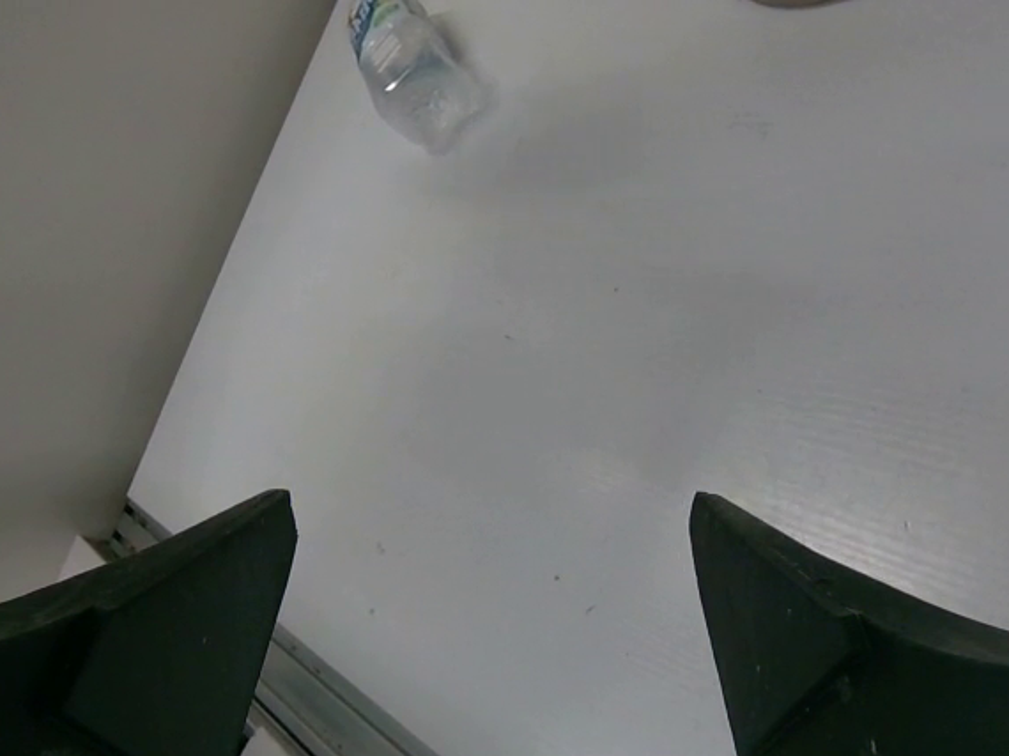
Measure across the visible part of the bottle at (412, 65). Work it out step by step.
True span ≈ 7.4 cm
Endpoints: (371, 97), (445, 42)
Apparent span = sqrt((445 - 371)^2 + (97 - 42)^2) = 92 px
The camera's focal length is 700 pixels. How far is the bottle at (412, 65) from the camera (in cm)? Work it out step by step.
Distance = focal length * true span / apparent span = 700 * 7.4 / 92 = 56.3 cm
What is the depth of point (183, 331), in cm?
75.3
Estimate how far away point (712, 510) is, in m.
0.13
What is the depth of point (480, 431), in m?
0.43
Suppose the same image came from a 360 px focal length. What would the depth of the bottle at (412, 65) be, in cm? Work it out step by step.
Distance = focal length * true span / apparent span = 360 * 7.4 / 92 = 29.0 cm
